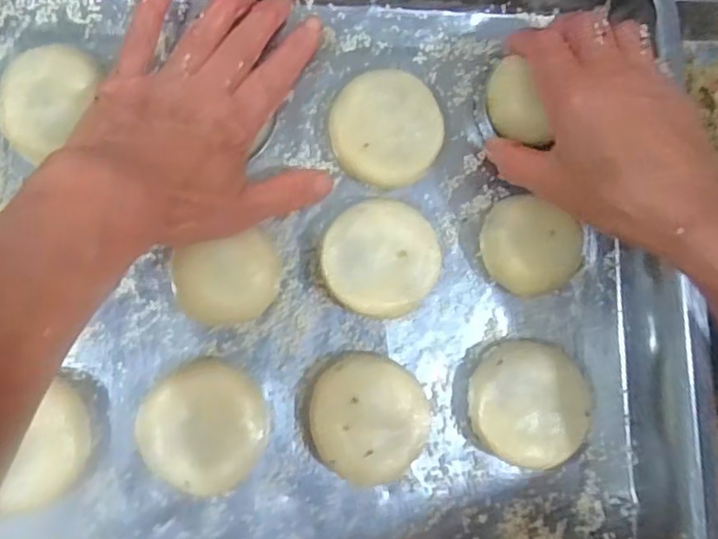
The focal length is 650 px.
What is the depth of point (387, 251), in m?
0.327
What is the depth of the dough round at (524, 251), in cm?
33.9
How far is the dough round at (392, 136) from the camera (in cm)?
34.6
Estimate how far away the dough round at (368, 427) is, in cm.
32.2
